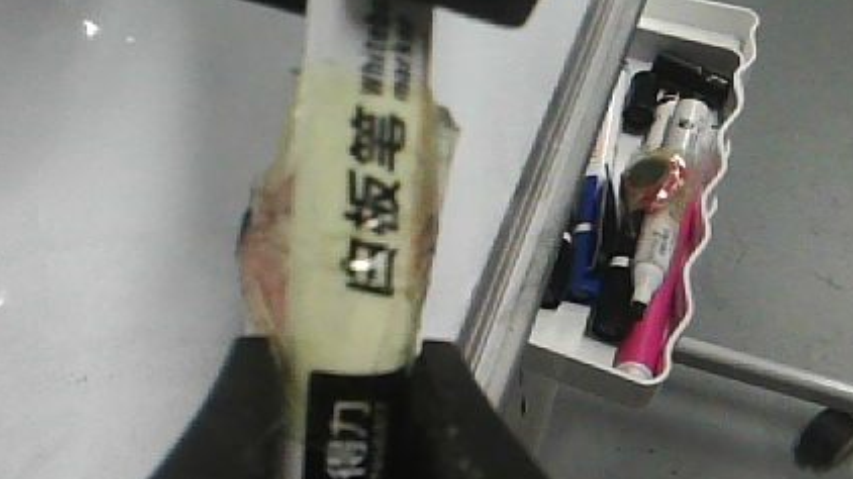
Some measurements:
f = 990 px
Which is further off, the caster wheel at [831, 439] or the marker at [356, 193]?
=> caster wheel
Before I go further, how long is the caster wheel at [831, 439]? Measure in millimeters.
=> 73
